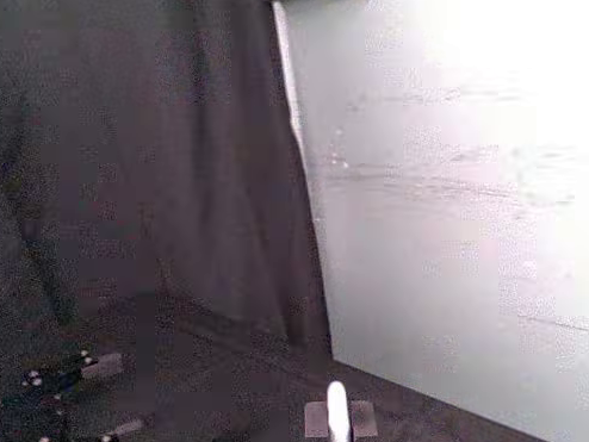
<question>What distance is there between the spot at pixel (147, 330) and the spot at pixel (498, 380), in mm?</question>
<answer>588</answer>
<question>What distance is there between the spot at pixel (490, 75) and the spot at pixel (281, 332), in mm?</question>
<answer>639</answer>
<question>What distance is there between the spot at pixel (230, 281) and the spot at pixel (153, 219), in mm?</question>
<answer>199</answer>
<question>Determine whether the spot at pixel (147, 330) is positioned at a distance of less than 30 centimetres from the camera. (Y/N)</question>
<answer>N</answer>
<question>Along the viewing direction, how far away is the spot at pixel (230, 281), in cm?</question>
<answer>95.4</answer>
